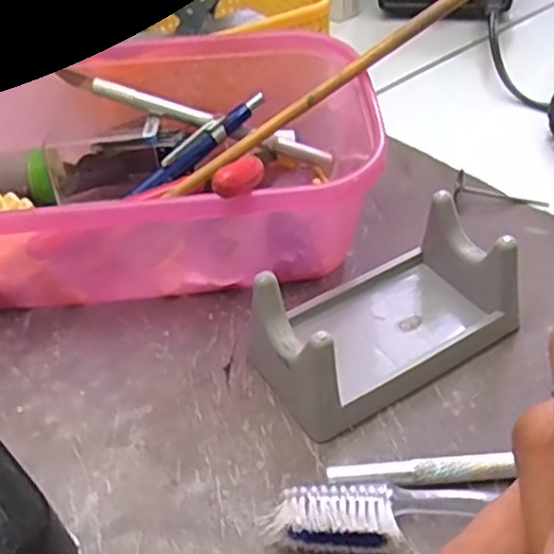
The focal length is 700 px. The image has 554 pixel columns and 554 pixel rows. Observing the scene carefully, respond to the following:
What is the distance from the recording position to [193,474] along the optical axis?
23.7cm

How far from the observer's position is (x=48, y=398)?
26.5cm

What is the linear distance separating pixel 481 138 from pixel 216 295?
0.212 m

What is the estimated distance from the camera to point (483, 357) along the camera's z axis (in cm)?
26.5

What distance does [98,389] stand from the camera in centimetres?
26.7

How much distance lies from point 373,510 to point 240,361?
3.36 inches

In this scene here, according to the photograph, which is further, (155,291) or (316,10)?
(316,10)

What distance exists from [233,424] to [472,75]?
11.94 inches

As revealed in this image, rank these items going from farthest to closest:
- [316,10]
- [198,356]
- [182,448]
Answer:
[316,10] → [198,356] → [182,448]

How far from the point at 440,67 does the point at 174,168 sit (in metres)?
0.246

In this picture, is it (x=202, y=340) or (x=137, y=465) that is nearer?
(x=137, y=465)

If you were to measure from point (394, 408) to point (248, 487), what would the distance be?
0.194 ft

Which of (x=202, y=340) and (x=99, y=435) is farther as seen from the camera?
(x=202, y=340)

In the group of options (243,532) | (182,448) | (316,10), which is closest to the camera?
(243,532)

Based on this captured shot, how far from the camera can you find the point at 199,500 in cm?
22.9

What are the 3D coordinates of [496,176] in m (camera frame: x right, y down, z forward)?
(0.128, -0.059, 0.402)

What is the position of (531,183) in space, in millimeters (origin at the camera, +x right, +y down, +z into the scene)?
(141, -52, 380)

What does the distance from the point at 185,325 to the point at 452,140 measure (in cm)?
23.7

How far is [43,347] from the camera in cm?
28.5

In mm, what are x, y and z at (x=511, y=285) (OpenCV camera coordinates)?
(88, 3, 259)

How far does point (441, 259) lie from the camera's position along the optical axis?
28.6 cm

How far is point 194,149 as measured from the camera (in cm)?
32.0

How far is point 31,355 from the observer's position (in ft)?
0.926
